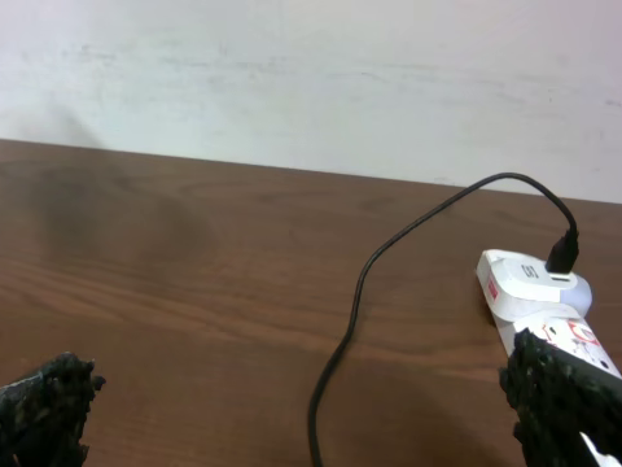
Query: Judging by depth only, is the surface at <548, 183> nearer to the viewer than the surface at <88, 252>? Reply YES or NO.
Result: NO
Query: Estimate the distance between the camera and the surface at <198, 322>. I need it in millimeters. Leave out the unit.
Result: 339
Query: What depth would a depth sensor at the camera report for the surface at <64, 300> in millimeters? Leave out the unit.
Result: 350
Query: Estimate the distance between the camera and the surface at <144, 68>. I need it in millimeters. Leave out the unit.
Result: 571
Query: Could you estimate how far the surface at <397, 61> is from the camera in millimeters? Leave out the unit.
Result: 521
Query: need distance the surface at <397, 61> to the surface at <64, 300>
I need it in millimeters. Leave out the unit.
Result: 450
